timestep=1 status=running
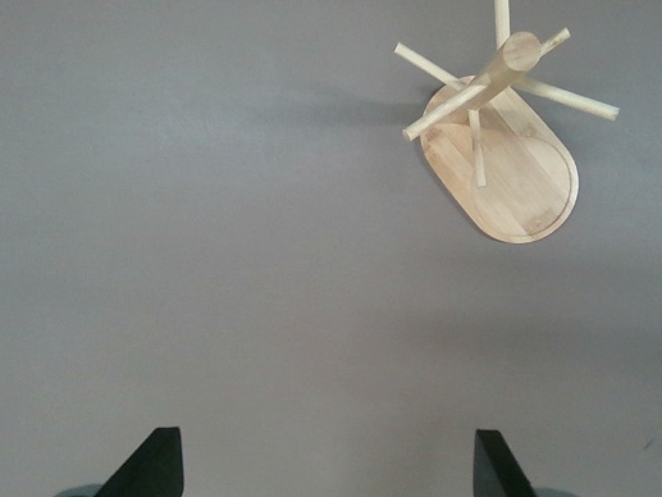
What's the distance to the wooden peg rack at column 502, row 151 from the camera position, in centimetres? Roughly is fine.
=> 59 cm
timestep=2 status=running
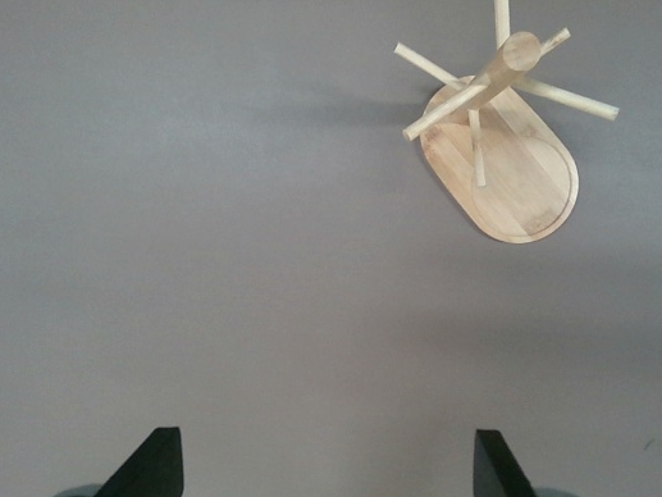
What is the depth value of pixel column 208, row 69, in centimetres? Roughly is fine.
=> 62 cm
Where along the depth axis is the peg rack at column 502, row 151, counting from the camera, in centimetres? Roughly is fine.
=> 59 cm
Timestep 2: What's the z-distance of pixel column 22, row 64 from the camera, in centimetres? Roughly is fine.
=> 64 cm
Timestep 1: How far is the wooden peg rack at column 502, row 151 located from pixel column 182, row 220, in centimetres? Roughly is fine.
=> 41 cm
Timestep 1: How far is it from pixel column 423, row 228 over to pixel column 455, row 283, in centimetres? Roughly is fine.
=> 8 cm
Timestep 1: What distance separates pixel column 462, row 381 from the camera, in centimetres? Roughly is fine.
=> 64 cm
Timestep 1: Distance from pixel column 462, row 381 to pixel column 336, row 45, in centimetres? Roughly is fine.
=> 45 cm
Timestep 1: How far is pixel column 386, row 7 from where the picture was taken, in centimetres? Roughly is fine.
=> 59 cm
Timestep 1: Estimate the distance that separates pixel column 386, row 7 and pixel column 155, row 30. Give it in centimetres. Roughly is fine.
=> 28 cm
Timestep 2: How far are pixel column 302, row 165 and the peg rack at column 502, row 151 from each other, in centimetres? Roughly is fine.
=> 24 cm
